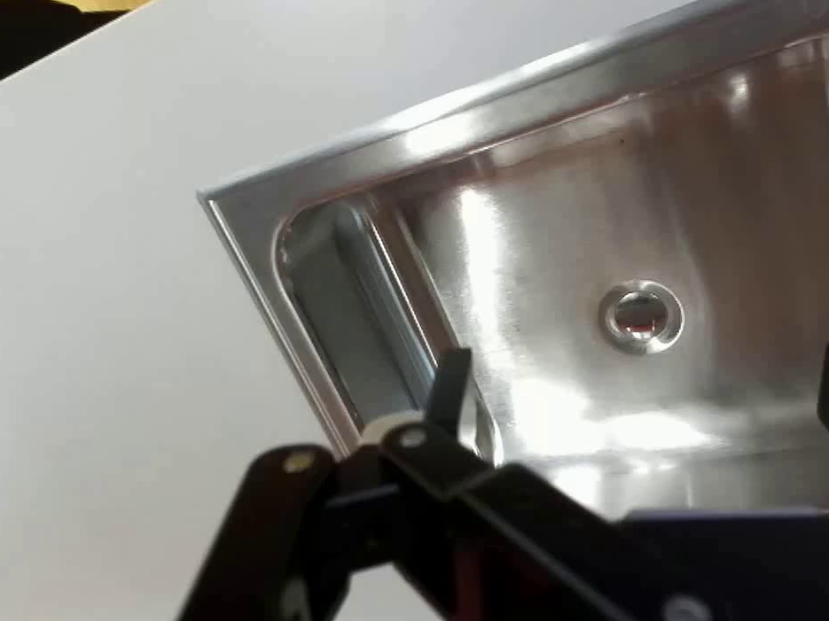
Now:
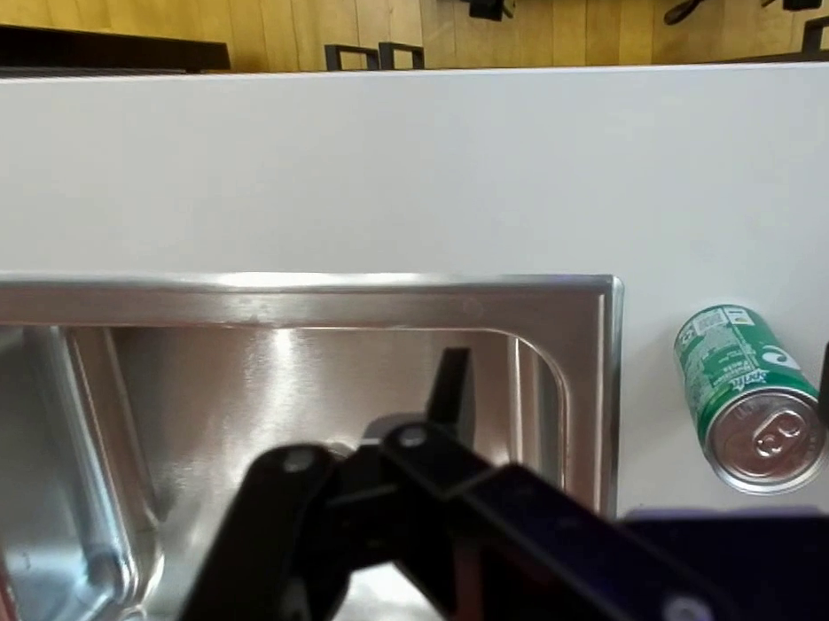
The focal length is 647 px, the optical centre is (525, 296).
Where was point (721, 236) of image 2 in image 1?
out of view
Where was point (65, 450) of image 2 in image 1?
[392, 338]
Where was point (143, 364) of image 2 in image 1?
[437, 242]
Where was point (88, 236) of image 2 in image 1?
[380, 74]
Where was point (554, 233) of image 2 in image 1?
out of view
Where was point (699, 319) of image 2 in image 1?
out of view
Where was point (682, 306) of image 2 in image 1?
out of view
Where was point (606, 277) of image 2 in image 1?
out of view
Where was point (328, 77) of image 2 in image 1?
out of view
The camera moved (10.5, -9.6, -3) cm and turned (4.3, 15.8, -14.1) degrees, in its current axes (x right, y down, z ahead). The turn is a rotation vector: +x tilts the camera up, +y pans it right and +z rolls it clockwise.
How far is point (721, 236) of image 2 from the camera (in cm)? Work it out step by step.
In image 1: out of view, so can't triangulate
Depth by eye ≈ 35.5 cm
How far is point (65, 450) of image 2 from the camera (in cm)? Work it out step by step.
In image 1: (392, 338)
Lens distortion: small
Corrected for the turn = (392, 338) rotated by (-4.3, -15.8, 14.1) degrees = (176, 333)
Shift in y = 333 - 450 = -117 px
Pixels from centre = 333 - 296 = 37 px
Depth = (focal length * move down - pixels from centre * move ahead) / shift = (647 * (-9.6) - 37 * (-3)) / (-117) = (-6211.2 - (-111)) / (-117) = -6100.2 / (-117) = 52.1 cm
